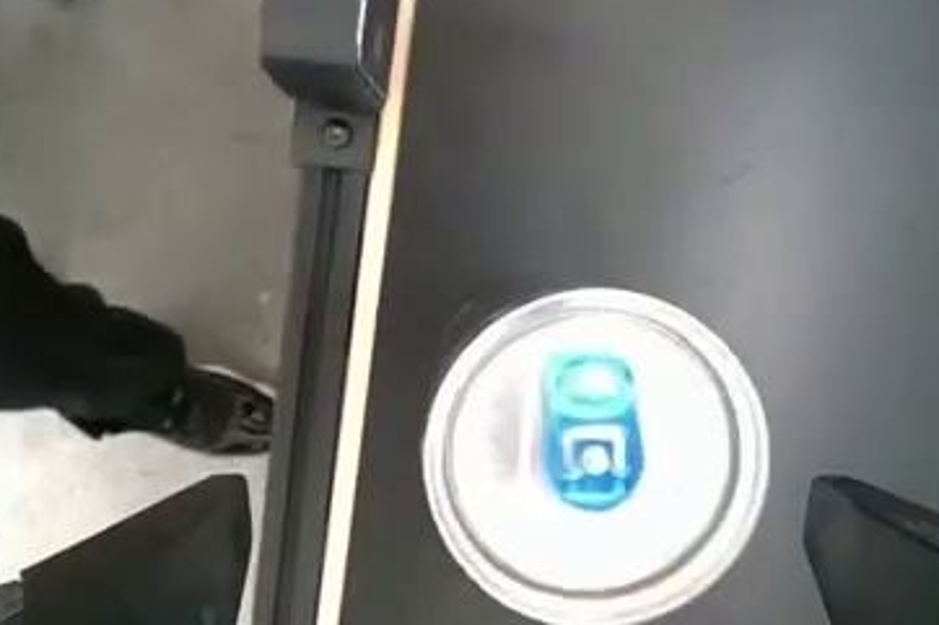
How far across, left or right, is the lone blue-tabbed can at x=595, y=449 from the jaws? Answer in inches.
0.5 right

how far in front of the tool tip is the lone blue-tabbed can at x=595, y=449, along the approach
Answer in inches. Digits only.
0.8

